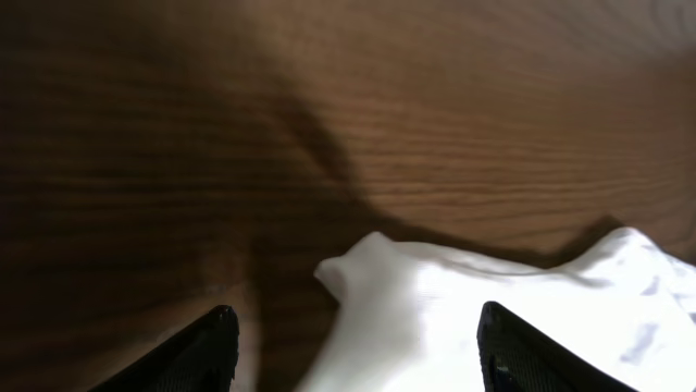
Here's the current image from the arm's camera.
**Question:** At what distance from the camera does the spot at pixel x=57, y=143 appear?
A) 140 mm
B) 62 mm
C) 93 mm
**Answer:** C

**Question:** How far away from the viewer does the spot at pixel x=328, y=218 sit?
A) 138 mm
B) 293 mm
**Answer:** A

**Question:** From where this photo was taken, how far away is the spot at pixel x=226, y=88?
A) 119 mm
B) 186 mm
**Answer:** A

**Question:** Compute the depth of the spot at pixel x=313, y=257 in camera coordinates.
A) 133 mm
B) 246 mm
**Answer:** A

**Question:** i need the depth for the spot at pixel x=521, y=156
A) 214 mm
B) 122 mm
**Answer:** A

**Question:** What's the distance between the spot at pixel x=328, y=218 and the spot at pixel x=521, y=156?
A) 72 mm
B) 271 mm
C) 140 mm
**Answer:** C

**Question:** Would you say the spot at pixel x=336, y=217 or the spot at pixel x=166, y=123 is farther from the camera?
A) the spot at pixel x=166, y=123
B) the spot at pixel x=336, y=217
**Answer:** B

